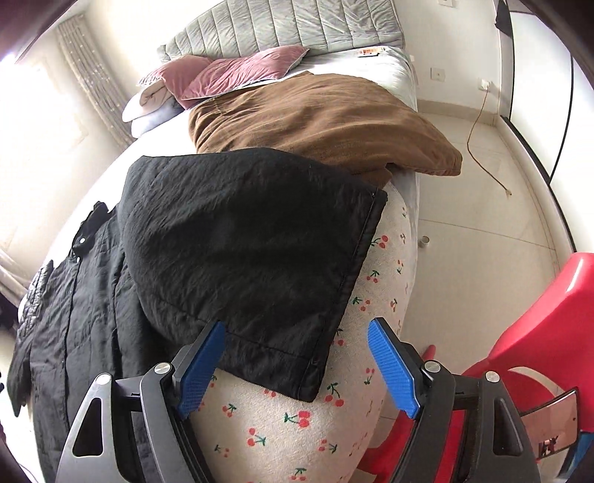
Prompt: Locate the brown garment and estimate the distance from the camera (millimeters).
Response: (319, 119), 246 millimetres

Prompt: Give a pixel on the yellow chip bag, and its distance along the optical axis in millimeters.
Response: Not visible

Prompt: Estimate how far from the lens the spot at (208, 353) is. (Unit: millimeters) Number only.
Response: 87

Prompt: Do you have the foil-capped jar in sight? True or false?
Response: False

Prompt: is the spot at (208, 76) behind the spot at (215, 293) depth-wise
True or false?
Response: True

